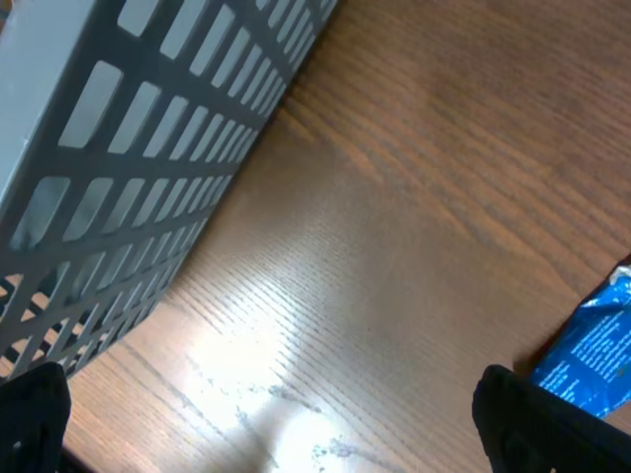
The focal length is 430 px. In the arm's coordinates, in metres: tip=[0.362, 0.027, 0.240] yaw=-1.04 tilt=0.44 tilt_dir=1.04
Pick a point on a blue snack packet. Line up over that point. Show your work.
Blue snack packet: pixel (621, 346)
Going straight down, the gripper lands at: (340, 258)
Error right in the image ≈ 0.184 m
Error up in the image ≈ -0.049 m
Image right, in the arm's axes = (cos(yaw), sin(yaw)) = (cos(-1.04), sin(-1.04)) = (0.506, -0.862)
Image up, in the arm's axes = (-sin(yaw), cos(yaw)) = (0.862, 0.506)
Move = error right · image right + error up · image up = 0.184 · (0.506, -0.862) + (-0.049) · (0.862, 0.506) = (0.051, -0.183) m
Goal = tip + move = (0.362, 0.027) + (0.051, -0.183) = (0.413, -0.156) m
Distance to move = √(0.051² + (-0.183)²) = 0.190 m
Already lined up (within 0.02 m)? 0.190 ≥ 0.02, so no
